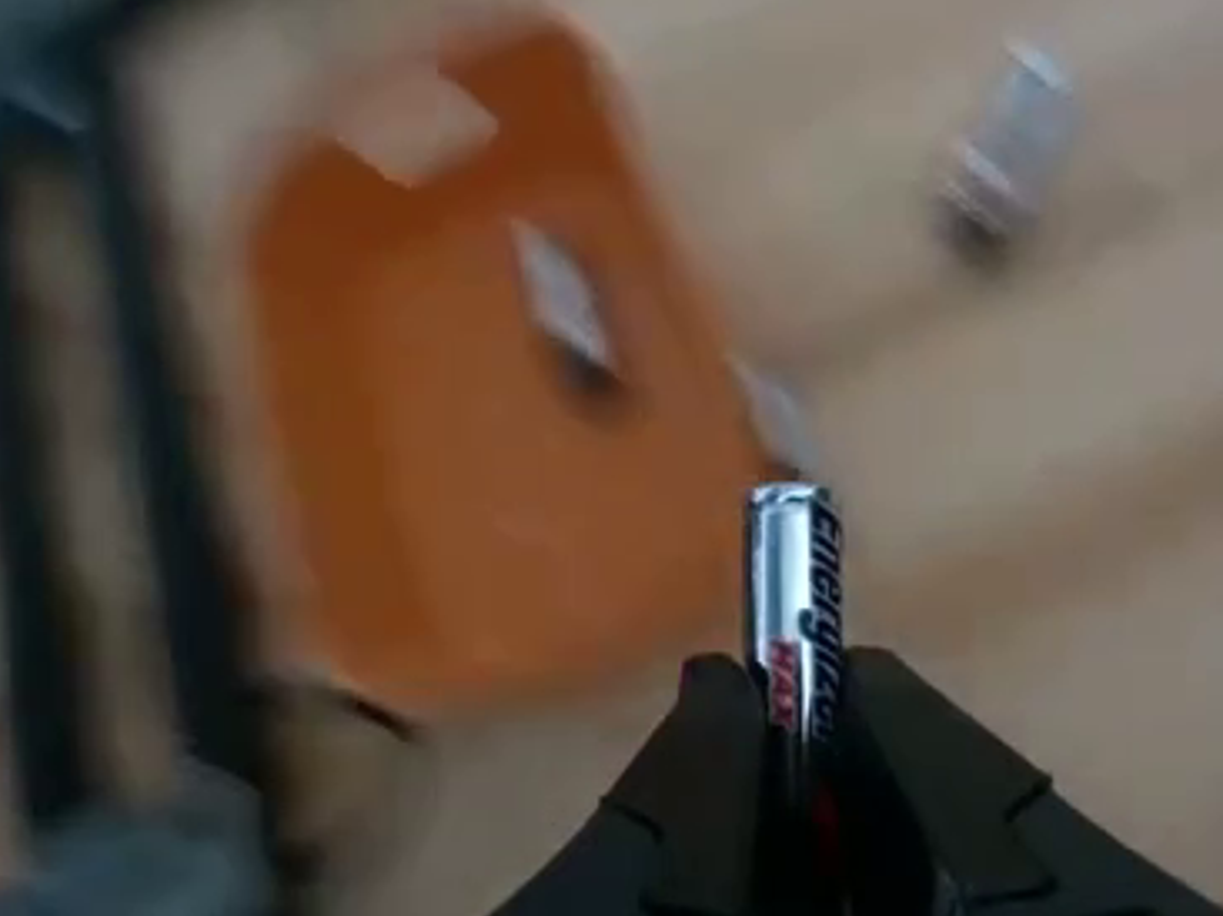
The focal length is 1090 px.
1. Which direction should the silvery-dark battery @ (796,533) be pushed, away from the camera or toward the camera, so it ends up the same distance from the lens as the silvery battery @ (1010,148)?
away from the camera
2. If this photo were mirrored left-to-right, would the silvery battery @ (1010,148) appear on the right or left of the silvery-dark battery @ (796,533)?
left
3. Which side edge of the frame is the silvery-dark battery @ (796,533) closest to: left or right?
right
